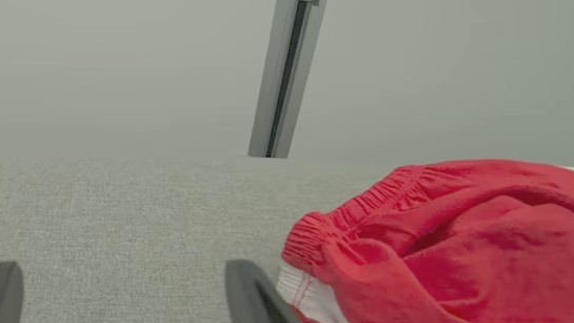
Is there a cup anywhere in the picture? No, there isn't one.
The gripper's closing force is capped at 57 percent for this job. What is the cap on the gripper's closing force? The closing force is capped at 57 percent.
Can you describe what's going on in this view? A crumpled red garment with some white on it lies on a grey, fabric-like surface at the lower right. Behind it is a plain pale backdrop with a grey metallic strip running up at a slant. Blurry dark gripper tips poke in at the bottom and left edges.
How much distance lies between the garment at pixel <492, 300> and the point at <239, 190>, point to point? ~21.5cm
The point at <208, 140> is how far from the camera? ~85.4cm
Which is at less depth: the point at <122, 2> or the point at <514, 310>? the point at <514, 310>
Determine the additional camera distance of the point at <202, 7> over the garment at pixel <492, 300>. ~50.6cm
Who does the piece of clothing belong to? The photo can't tell me that.
